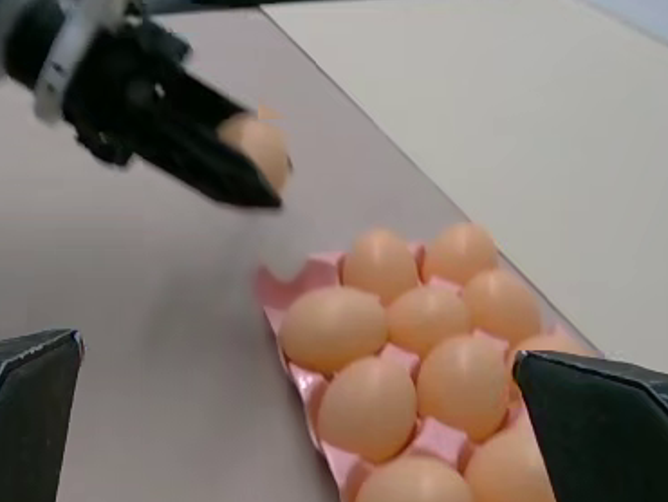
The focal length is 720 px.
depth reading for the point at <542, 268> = 0.472 m
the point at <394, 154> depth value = 0.575 m
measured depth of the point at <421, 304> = 0.346 m
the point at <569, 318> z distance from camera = 0.434 m
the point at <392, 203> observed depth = 0.514 m
